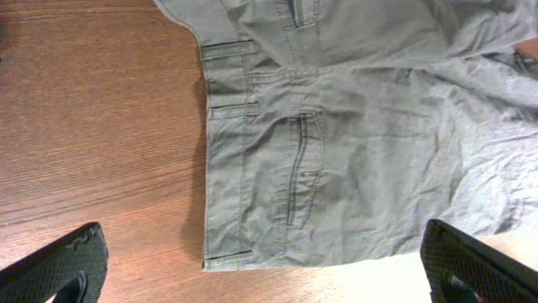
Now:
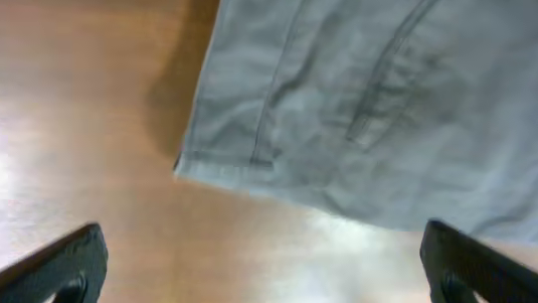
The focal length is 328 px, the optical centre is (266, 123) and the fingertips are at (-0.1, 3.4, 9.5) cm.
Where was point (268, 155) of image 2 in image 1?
[248, 247]
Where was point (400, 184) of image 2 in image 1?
[329, 239]
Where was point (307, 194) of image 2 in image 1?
[277, 261]
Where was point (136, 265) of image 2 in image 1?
out of view
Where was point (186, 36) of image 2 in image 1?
[193, 203]
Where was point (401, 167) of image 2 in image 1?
[325, 230]
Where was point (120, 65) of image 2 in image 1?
[165, 224]
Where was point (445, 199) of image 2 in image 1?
[361, 239]
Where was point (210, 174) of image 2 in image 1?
[222, 265]
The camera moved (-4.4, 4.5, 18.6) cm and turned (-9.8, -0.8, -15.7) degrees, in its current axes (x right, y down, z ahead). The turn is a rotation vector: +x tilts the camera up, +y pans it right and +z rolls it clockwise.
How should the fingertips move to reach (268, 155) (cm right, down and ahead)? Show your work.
Match in image 1: (248, 247)
Lens distortion: small, but the shift is too small to rely on once the turn is undone
Estimated depth ~ 19.5 cm
Right of the camera = (x - centre x) * depth / focal length = (268 - 266) * 19.5 / 328 = 0.1 cm
Down from the camera = (y - centre y) * depth / focal length = (155 - 123) * 19.5 / 328 = 1.9 cm
From the fingertips = (right, down, depth) - fingertips = (0.1, 1.9, 19.5) - (-0.1, 3.4, 9.5) = (0.2, -1.5, 10.0) cm
Between the fingers? no
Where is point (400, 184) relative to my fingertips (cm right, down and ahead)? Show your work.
Match in image 1: (329, 239)
Lens distortion: small
With the camera's turn undone = (329, 239) rotated by (9.8, 0.8, 15.7) degrees = (306, 192)
Shift in x = 306 - 400 = -94 px
Pixels from centre = 306 - 266 = 40 px
Depth = (focal length * move right - pixels from centre * move ahead) / shift = (328 * (-4.4) - 40 * 18.6) / (-94) = (-1443.2 - 744) / (-94) = -2187.2 / (-94) = 23.3 cm
Right of the camera = (x - centre x) * depth / focal length = (400 - 266) * 23.3 / 328 = 9.5 cm
Down from the camera = (y - centre y) * depth / focal length = (184 - 123) * 23.3 / 328 = 4.3 cm
From the fingertips = (right, down, depth) - fingertips = (9.5, 4.3, 23.3) - (-0.1, 3.4, 9.5) = (9.6, 0.9, 13.8) cm
Between the fingers? no
